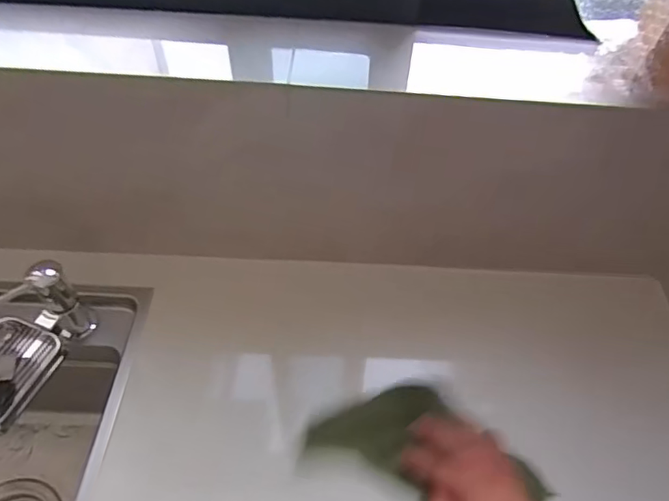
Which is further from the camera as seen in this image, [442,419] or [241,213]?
[241,213]

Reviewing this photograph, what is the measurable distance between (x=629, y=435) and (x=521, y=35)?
1.876ft

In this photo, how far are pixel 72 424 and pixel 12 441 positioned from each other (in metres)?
0.076

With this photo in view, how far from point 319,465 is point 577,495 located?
1.517ft

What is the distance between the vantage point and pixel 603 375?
0.795 metres

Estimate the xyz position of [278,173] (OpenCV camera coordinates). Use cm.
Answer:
(-7.1, -10.0, 69.0)

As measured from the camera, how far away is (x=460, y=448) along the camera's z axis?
565mm

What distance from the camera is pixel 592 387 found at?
0.807 meters

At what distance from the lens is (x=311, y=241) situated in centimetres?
70.5

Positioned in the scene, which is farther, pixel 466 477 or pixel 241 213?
pixel 241 213

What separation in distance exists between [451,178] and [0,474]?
74.8cm

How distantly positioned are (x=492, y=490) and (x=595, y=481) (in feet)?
1.157

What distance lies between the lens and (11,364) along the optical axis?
649 millimetres

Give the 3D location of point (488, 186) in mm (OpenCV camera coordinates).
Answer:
(204, -85, 692)

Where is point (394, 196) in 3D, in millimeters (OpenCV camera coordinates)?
(82, -73, 712)

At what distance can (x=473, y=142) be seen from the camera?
2.281 ft

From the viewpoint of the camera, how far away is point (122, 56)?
26.84 inches

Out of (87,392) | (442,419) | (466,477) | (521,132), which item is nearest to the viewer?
(466,477)

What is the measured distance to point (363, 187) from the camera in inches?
27.98

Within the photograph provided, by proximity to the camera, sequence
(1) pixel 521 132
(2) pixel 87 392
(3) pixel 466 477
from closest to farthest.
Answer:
(3) pixel 466 477 → (1) pixel 521 132 → (2) pixel 87 392

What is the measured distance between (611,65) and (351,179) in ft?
1.085

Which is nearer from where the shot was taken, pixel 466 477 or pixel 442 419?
pixel 466 477

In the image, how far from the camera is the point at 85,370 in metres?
0.837
